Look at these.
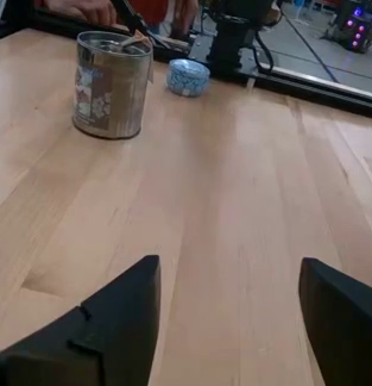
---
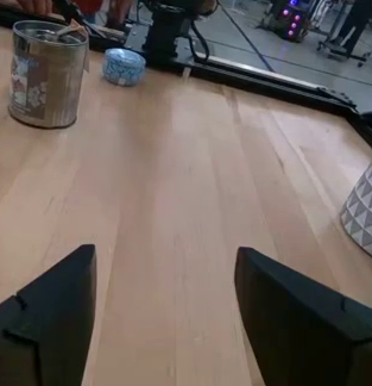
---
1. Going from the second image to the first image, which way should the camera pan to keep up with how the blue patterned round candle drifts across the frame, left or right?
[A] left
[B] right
[B] right
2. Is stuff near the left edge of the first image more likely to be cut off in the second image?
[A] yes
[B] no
[A] yes
